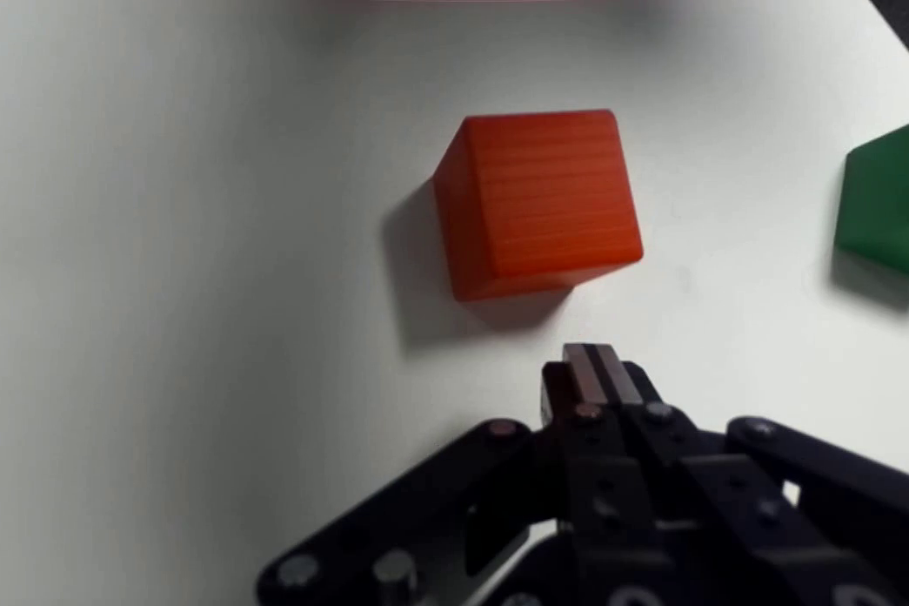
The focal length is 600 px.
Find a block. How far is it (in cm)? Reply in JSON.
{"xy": [533, 192], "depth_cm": 17.7}
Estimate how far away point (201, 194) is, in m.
0.199
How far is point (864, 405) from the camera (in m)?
0.253
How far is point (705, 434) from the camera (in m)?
0.121
